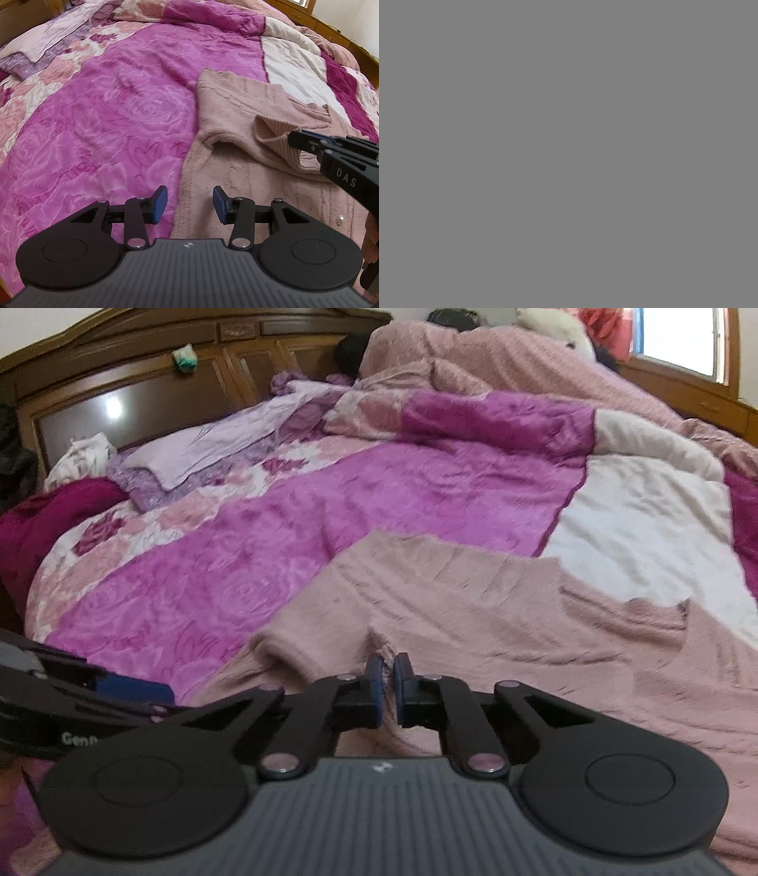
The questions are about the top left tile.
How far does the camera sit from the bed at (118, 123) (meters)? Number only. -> 0.218
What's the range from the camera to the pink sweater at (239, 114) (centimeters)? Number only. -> 23.6
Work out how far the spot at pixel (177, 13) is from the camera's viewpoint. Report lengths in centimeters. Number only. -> 51.7
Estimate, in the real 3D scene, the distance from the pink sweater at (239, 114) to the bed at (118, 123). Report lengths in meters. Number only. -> 0.164
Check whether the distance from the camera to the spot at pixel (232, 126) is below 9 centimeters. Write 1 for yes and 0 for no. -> 0
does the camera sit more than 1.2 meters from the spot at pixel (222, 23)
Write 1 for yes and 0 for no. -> 0
